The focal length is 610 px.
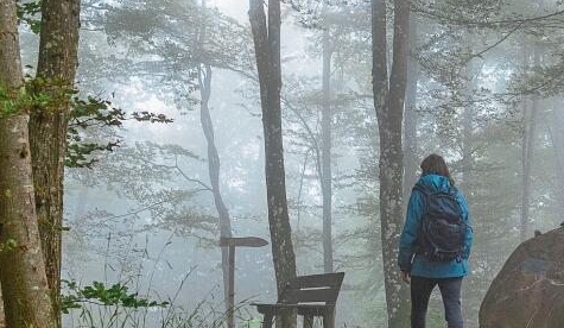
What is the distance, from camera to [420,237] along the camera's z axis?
5.95 m

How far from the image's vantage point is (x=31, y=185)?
130 inches

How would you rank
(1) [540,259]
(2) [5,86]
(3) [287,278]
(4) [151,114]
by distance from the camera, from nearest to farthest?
(2) [5,86] < (4) [151,114] < (1) [540,259] < (3) [287,278]

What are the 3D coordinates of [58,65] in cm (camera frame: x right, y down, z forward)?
(-137, -60, 392)

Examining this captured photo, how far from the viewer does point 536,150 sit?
26.0m

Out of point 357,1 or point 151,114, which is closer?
point 151,114

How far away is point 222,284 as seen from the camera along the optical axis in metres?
38.0

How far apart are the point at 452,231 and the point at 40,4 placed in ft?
13.1

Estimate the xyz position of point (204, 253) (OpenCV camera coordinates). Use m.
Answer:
(-5.64, 6.65, 45.32)

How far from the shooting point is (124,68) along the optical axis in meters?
23.7

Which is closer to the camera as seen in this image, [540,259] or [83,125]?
[83,125]

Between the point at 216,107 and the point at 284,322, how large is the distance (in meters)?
51.6

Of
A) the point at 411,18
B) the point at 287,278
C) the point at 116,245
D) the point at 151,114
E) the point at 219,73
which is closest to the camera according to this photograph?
the point at 151,114

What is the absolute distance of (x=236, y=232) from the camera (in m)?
48.0

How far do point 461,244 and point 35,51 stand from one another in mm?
25002

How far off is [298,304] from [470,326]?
12.1 metres

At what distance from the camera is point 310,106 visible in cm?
2853

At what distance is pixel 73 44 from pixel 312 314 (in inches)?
238

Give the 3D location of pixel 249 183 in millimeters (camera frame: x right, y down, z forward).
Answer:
(-2937, 1875, 57552)

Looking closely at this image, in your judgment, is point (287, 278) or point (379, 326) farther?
point (379, 326)

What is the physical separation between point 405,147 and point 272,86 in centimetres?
873

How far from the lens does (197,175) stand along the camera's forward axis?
2534 inches

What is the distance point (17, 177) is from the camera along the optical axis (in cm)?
324
